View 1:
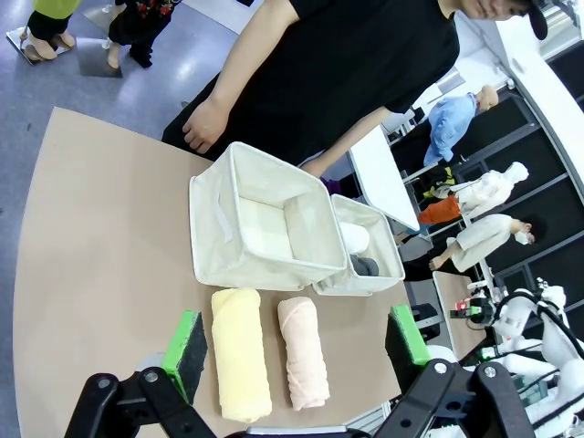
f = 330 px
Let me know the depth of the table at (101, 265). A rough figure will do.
17in

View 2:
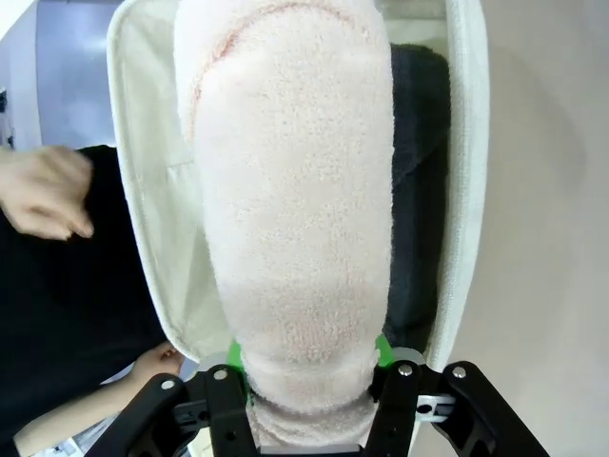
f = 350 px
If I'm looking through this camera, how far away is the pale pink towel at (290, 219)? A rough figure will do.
3in

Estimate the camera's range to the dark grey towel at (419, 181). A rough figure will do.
7in

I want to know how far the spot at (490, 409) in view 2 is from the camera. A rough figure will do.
3in

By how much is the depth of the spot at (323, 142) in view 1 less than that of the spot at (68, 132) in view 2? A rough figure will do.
38in

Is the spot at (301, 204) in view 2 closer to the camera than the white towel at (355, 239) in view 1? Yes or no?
Yes

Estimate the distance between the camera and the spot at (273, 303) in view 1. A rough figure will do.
26in

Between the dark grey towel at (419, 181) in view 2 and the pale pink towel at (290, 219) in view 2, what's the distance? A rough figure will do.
4in

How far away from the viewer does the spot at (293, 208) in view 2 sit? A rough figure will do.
3in

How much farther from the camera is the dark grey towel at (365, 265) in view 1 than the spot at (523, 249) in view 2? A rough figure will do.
24in

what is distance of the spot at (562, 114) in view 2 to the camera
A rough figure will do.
7in

